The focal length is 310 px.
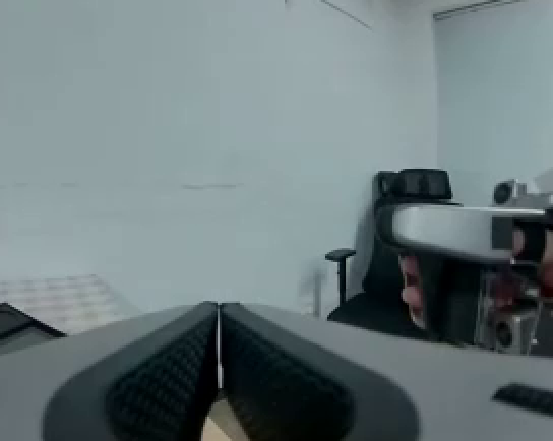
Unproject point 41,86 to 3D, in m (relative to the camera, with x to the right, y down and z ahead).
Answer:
(-0.711, -0.394, 0.698)

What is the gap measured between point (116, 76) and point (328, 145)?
1.19m

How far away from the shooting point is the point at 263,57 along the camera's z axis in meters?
1.29

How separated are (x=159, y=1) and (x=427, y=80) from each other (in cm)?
202.3

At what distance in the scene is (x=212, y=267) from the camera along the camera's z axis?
1.29m

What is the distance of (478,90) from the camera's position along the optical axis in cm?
191.7

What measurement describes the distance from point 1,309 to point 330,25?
197.3 centimetres

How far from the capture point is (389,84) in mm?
2137

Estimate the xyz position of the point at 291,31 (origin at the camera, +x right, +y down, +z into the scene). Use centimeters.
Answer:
(11.3, -94.9, 138.8)

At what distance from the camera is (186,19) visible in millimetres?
986

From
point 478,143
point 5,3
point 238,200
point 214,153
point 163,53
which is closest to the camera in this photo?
point 5,3

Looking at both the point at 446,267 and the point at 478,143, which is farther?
the point at 478,143

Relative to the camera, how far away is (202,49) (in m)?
1.07

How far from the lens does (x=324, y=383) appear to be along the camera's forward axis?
0.08 metres

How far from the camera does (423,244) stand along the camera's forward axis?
7.23 inches

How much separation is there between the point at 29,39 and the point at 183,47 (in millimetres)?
567

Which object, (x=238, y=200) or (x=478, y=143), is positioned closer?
(x=238, y=200)

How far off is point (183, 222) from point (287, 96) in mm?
797

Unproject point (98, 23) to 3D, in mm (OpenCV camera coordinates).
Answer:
(-578, -652, 767)

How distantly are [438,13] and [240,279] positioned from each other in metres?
2.37

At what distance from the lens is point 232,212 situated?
1315mm

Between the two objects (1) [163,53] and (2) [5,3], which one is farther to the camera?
(1) [163,53]

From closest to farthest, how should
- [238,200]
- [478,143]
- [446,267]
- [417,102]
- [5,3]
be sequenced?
[446,267] → [5,3] → [238,200] → [478,143] → [417,102]
